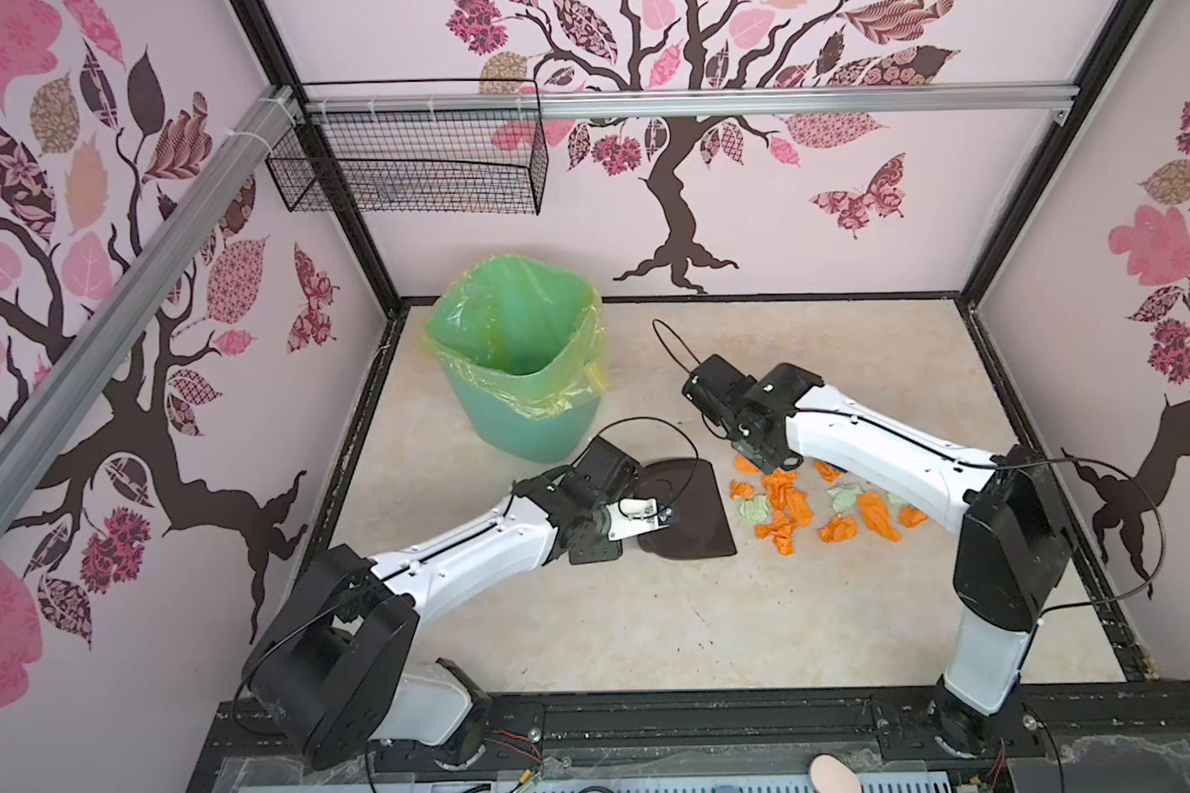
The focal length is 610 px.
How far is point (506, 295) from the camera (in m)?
0.971
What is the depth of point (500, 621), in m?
0.854
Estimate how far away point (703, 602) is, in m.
0.865
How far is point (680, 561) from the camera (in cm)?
89.8
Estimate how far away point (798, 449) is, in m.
0.605
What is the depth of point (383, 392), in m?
1.096
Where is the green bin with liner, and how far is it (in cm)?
(519, 343), 107.5 cm
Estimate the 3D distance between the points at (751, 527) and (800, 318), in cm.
45.9
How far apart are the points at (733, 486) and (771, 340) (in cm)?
32.9
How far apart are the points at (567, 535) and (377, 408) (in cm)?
61.0
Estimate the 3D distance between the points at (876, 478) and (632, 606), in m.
0.457
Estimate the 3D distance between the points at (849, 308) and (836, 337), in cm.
9.0
